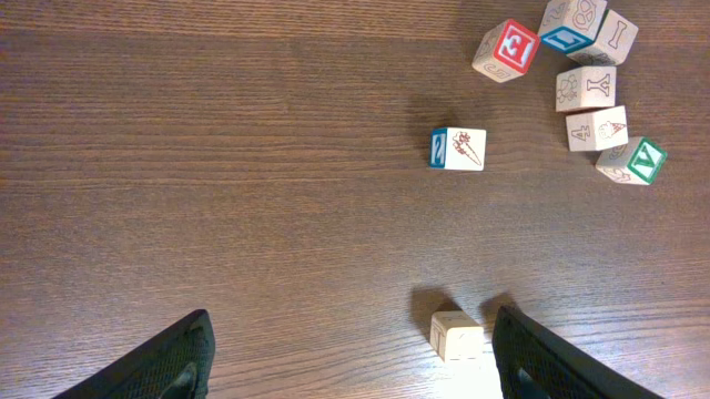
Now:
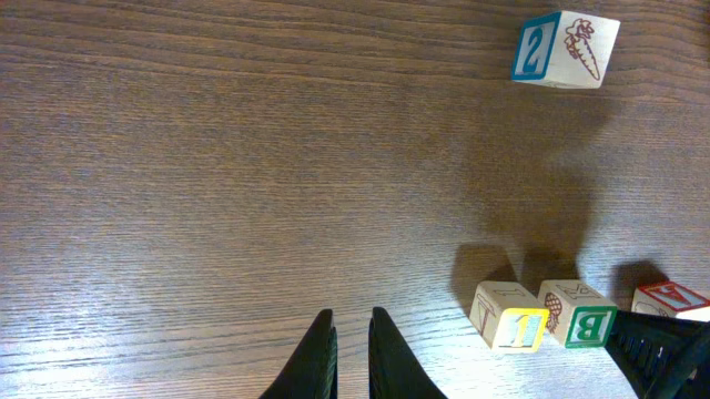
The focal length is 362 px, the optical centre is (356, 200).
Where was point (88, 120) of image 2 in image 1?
[148, 220]
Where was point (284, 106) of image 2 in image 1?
[279, 199]
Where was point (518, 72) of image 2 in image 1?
[432, 163]
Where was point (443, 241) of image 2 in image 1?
[400, 283]
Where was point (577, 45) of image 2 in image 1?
[461, 146]
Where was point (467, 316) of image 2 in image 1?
[428, 341]
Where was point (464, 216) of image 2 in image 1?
[413, 263]
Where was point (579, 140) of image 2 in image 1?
[486, 201]
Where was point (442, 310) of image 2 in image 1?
[408, 338]
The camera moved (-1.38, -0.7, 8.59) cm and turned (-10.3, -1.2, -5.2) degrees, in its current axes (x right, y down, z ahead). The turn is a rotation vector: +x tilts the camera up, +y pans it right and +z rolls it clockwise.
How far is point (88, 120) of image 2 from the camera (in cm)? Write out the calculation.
In image 1: (148, 220)
Lens distortion: small
Without the rotation = (148, 220) rotated by (10.3, 1.2, 5.2) degrees = (158, 136)
Parallax in x = 158 - 88 = 70 px
Pixels from centre = 158 - 356 = -198 px
Depth = (focal length × move right - pixels from centre × move ahead) / parallax = (362 × (-1.38) - (-198) × 8.59) / 70 = (-499.56 - (-1700.82)) / 70 = 1201.26 / 70 = 17.2 cm
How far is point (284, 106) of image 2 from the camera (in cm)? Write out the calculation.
In image 1: (279, 199)
Lens distortion: small
Without the rotation = (279, 199) rotated by (10.3, 1.2, 5.2) degrees = (289, 127)
Parallax in y = 127 - 106 = 21 px
Pixels from centre = 127 - 200 = -73 px
Depth = (focal length × move down - pixels from centre × move ahead) / parallax = (362 × (-0.7) - (-73) × 8.59) / 21 = (-253.4 - (-627.07)) / 21 = 373.67 / 21 = 17.8 cm
